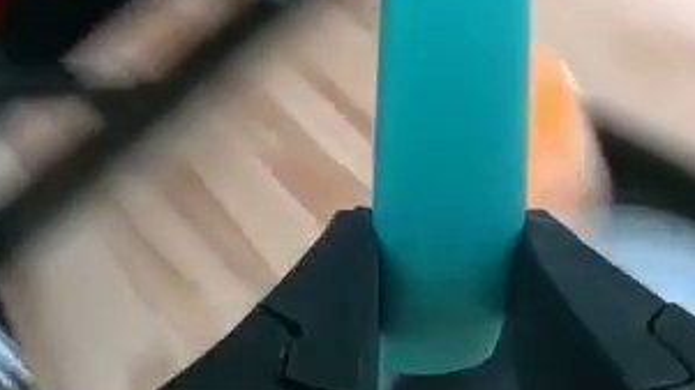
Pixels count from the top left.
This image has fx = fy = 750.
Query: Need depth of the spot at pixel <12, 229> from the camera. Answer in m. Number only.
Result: 0.661
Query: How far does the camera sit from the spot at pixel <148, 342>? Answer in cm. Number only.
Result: 54.3
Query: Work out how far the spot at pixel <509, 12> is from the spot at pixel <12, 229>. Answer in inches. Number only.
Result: 25.4
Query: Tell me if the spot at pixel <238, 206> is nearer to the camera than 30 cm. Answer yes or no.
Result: No
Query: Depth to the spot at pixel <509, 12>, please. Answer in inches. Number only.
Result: 3.7
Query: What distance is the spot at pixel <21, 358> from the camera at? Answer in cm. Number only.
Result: 58.8
